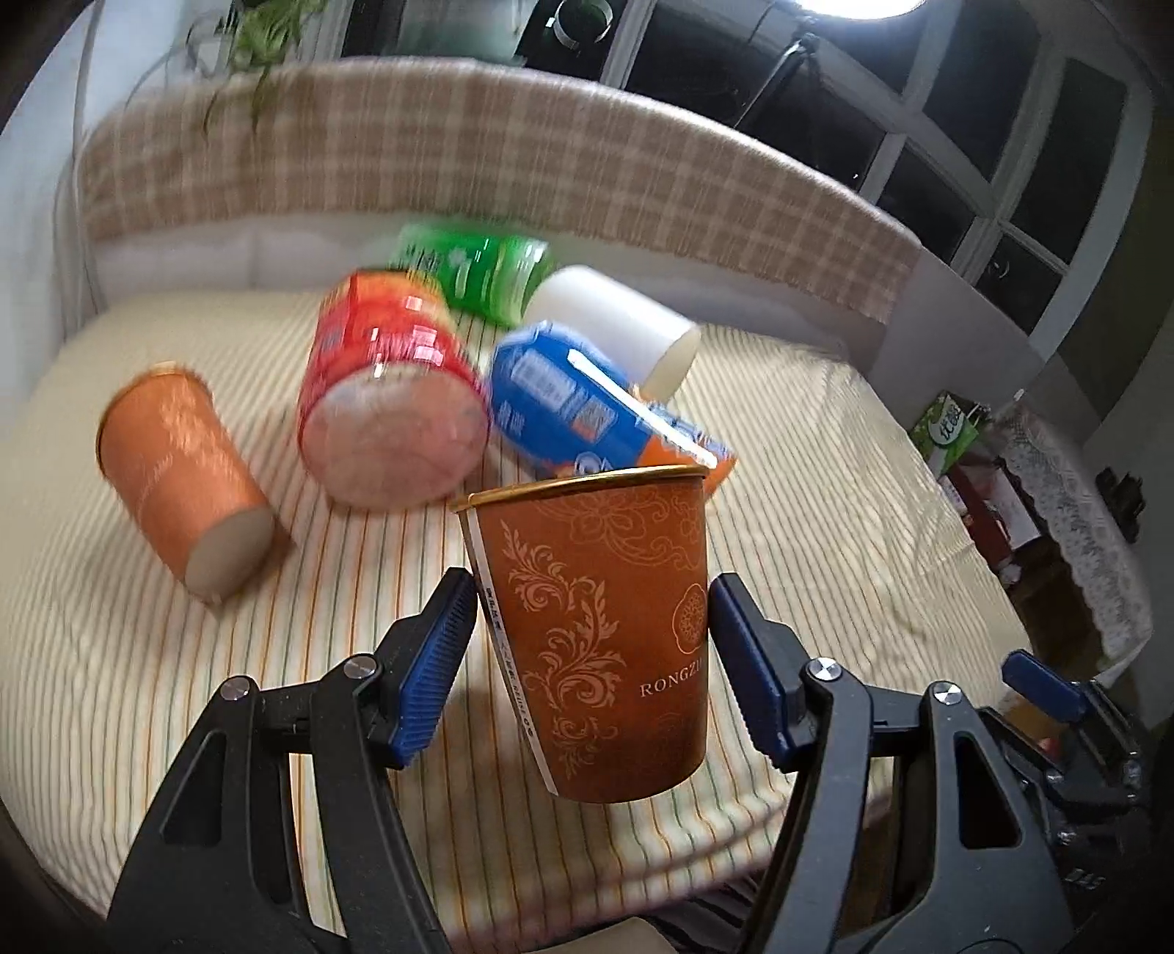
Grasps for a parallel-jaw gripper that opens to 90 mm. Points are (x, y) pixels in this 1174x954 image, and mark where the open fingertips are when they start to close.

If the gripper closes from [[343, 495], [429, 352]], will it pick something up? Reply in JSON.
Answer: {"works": false, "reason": "finger_hits_object"}

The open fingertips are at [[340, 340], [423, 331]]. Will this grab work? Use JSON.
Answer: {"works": false, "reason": "too_narrow"}

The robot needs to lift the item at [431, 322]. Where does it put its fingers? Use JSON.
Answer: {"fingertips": [[293, 367], [477, 355]]}

